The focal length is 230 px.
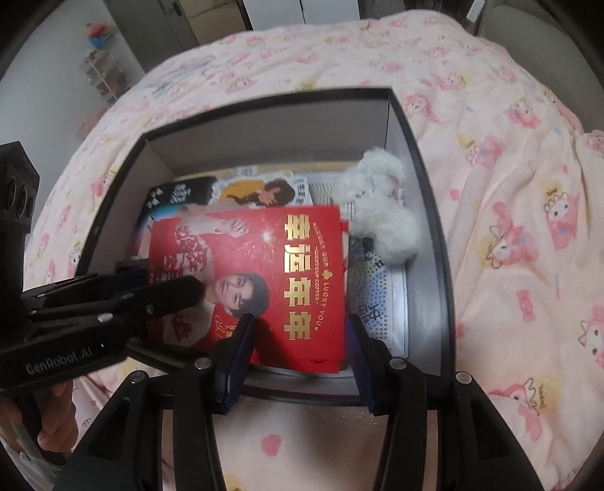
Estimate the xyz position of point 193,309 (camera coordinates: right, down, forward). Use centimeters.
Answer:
(-6.6, 3.2, 13.3)

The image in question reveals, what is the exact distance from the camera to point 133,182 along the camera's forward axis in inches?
8.59

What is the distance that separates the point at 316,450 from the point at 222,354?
0.125m

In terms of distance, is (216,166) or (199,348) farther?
(216,166)

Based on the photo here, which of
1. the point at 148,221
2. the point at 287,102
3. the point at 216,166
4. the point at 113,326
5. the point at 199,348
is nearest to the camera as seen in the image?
the point at 113,326

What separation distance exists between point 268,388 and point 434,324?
3.61 inches

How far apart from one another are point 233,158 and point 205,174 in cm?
4.3

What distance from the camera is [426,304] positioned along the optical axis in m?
0.123

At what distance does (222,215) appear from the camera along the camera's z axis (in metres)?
0.142

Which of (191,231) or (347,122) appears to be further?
(347,122)

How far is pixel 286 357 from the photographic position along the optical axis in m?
0.121

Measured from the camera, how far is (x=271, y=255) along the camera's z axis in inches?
5.25

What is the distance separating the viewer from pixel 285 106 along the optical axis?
190mm

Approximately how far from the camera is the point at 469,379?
0.060 metres

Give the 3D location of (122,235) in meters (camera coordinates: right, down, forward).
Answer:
(-0.201, -0.027, 0.210)

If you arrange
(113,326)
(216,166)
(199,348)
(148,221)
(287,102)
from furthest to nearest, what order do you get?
(216,166), (148,221), (287,102), (199,348), (113,326)

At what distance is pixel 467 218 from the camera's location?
189mm

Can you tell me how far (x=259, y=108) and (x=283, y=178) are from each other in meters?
0.079

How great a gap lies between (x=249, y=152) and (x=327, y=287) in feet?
0.641

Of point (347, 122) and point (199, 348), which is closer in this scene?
point (199, 348)

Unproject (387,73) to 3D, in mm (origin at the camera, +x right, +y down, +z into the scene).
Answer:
(175, -367, 328)

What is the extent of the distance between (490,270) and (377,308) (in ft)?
0.412

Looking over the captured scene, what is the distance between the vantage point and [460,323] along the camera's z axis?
0.518 feet
